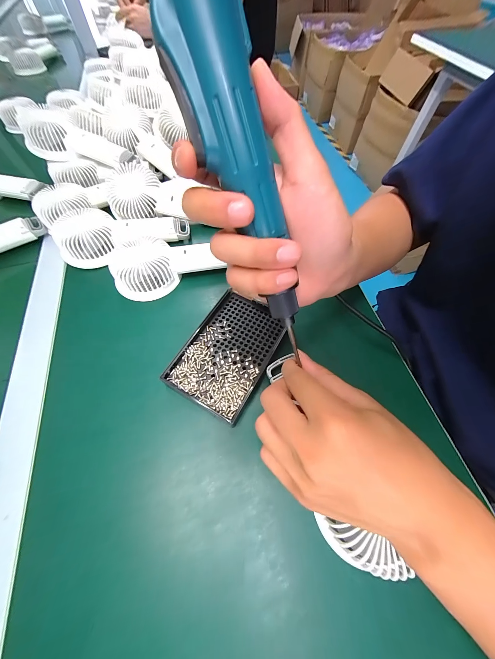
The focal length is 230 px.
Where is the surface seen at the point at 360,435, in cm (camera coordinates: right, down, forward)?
(6.2, 5.8, 12.7)

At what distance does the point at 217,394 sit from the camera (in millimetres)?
236

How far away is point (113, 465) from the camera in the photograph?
22.49 inches

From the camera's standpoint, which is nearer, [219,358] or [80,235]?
[219,358]

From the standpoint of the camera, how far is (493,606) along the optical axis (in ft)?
0.39

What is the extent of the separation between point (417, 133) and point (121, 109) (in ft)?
3.98

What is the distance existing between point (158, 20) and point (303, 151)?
8.6cm

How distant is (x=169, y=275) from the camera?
12.20 inches

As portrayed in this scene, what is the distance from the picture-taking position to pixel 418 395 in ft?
0.83

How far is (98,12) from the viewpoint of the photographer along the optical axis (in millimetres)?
844

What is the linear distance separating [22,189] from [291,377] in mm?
531

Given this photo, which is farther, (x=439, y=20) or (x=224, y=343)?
(x=439, y=20)

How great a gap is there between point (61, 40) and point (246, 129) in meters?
1.33

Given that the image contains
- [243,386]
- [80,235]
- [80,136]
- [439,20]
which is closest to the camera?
[243,386]

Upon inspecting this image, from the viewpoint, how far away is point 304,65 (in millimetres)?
1908

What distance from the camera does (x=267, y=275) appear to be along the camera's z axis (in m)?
0.14

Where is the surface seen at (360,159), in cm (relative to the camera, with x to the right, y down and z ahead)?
(76.9, -115.7, 157.6)

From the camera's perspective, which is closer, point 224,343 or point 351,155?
point 224,343

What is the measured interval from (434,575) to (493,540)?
0.04 meters

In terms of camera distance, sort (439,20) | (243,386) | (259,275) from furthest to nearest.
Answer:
(439,20) > (243,386) > (259,275)

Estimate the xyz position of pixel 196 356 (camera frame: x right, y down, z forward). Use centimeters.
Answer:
(-5.6, 3.0, 25.6)

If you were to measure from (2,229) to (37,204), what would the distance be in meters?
0.06

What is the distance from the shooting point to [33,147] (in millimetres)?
364
